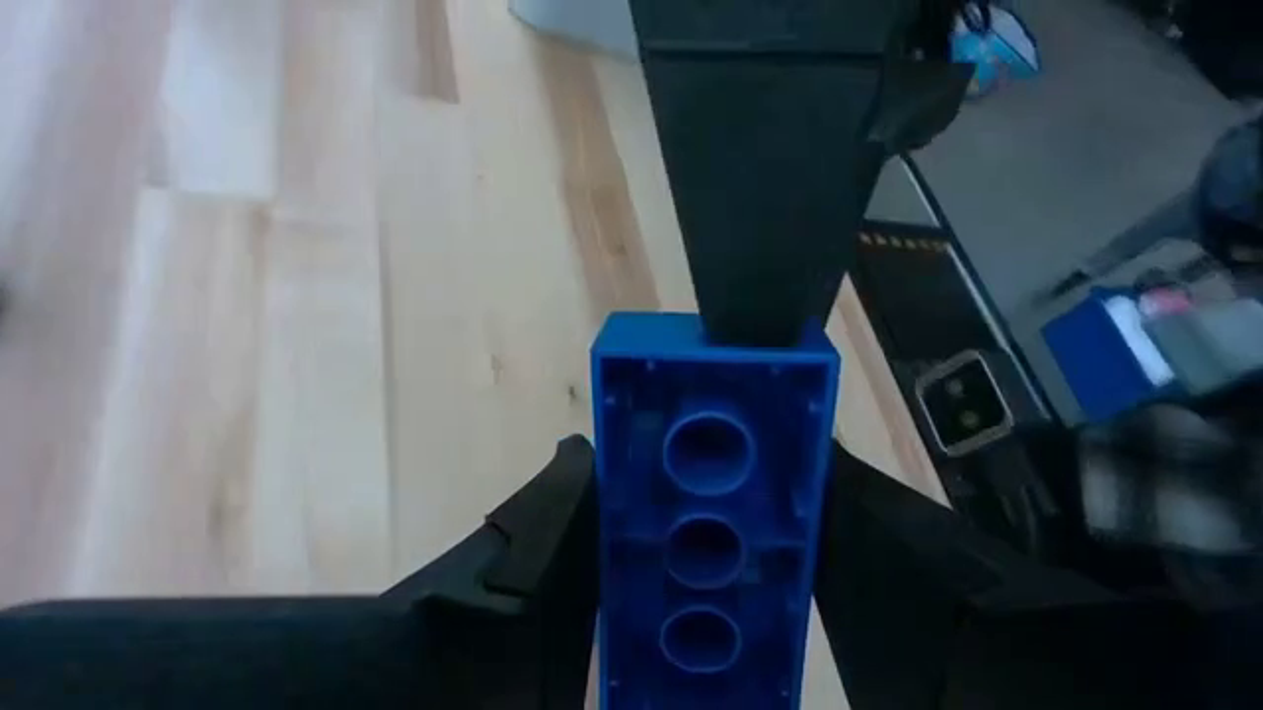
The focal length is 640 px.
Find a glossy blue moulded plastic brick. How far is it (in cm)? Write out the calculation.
Location: (713, 413)
Edges: (600, 511), (819, 511)
Apparent size = 819 - 600 = 219 px
True size ≈ 2.9 cm
Distance from the camera = focal length · true size / apparent size = 640 · 2.9 / 219 = 8.5 cm
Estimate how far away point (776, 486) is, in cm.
8.5
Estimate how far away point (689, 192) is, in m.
0.08
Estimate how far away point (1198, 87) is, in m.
3.47
